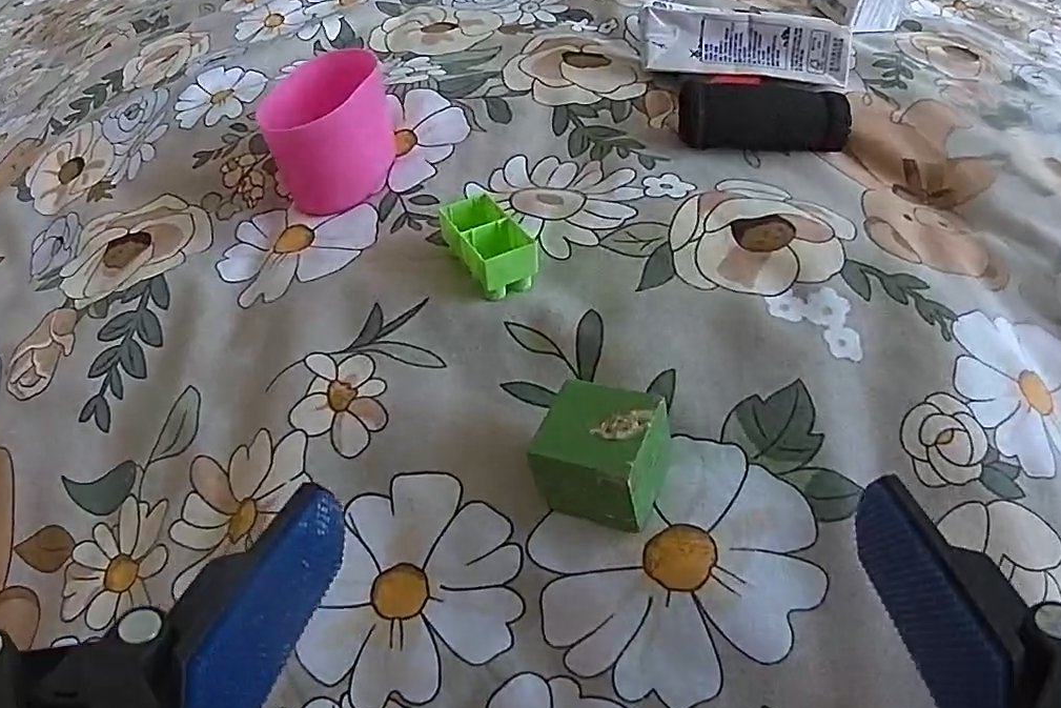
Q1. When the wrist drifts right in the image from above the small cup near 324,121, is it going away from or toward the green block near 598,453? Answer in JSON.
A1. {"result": "toward"}

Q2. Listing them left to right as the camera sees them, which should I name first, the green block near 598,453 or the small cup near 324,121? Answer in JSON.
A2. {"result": "the small cup"}

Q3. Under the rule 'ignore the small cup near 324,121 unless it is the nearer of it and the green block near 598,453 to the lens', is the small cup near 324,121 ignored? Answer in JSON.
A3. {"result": "yes"}

